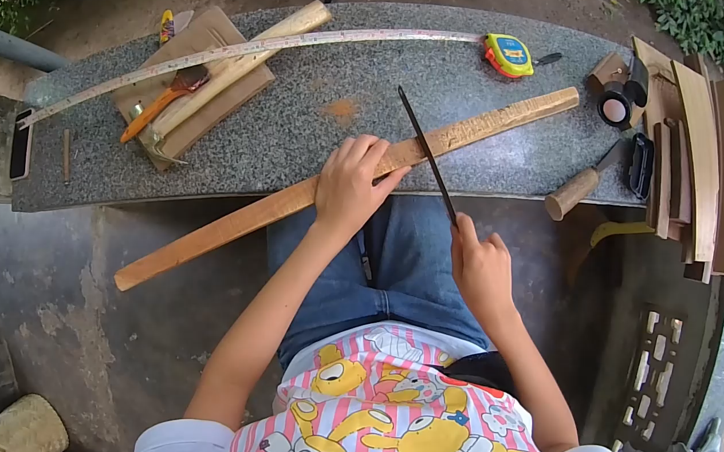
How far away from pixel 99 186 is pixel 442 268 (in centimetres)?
57.5

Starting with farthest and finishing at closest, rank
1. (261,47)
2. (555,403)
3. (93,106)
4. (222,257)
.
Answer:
(222,257) → (93,106) → (261,47) → (555,403)

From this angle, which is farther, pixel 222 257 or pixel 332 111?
pixel 222 257

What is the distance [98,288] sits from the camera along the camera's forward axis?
105.8 centimetres

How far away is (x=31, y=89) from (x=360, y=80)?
718 mm

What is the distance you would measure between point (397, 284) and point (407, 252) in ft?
0.17

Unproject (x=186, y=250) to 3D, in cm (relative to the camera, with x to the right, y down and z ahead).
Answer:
(-23.9, 3.1, 43.7)

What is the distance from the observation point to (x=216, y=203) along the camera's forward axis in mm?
1036

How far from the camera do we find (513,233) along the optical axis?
107.7 cm

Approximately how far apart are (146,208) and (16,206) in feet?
1.89

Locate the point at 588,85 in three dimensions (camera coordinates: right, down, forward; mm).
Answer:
(373, -232, 451)

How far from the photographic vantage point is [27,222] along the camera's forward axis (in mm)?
1045

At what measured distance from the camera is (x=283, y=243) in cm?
56.2

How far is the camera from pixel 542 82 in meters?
0.46

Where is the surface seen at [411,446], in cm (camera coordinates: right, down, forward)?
(4.0, 16.0, 21.8)

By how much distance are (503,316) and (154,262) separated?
0.47 meters

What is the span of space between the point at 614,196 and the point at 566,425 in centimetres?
35.5

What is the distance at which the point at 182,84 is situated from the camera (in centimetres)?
39.6

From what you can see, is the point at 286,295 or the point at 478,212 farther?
the point at 478,212

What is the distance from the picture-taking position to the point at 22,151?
1.487 feet

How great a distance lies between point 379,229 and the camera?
1.872ft

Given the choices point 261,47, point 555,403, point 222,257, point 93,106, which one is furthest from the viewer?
point 222,257

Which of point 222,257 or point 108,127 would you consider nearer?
point 108,127
